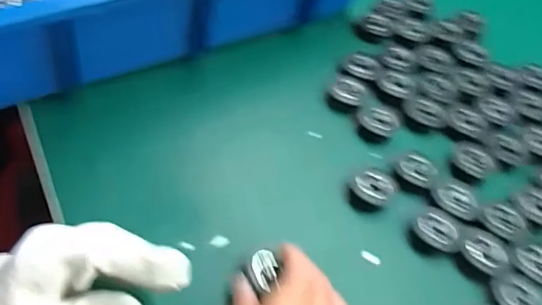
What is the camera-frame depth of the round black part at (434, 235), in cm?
38.2
